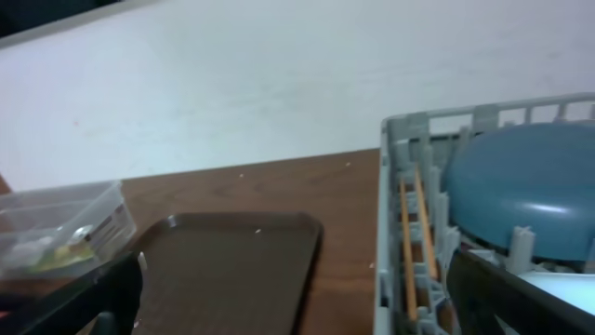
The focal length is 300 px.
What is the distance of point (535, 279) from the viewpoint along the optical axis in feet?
0.601

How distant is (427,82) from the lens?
1.743 ft

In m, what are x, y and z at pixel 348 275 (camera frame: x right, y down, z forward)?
(0.063, 0.129, 0.353)

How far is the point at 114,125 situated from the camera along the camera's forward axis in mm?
707

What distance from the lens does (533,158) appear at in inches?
11.77

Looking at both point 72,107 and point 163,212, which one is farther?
point 72,107

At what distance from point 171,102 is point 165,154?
13.8cm

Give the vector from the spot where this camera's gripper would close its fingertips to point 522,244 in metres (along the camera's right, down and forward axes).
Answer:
(0.184, 0.028, 0.147)

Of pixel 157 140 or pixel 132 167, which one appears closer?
pixel 157 140

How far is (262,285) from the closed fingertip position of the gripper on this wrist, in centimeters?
29.3

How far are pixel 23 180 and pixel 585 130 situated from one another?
1226mm

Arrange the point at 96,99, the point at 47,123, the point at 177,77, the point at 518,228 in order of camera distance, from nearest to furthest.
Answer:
the point at 518,228 → the point at 177,77 → the point at 96,99 → the point at 47,123

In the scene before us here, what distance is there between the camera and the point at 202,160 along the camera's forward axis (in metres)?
0.707

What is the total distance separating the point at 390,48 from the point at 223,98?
1.092 ft

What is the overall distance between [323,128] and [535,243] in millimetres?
410

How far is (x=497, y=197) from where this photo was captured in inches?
10.95

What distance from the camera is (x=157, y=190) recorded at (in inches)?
26.41

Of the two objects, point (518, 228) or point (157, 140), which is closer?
point (518, 228)

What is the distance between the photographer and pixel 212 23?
1.817 ft

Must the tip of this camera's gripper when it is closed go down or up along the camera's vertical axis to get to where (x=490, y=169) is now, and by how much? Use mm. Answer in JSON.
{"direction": "up", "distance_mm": 31}

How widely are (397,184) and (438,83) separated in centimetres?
20.9

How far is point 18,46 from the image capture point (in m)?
0.656

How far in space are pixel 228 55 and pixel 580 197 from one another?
1.787 feet

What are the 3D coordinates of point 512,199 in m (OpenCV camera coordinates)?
(0.196, 0.030, 0.269)

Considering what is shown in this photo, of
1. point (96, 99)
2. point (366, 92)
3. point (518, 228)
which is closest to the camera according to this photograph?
point (518, 228)

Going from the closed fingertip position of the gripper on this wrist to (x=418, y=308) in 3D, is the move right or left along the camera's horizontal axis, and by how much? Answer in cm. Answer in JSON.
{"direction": "right", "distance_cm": 11.3}

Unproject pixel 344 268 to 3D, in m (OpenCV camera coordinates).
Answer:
(0.060, 0.123, 0.364)
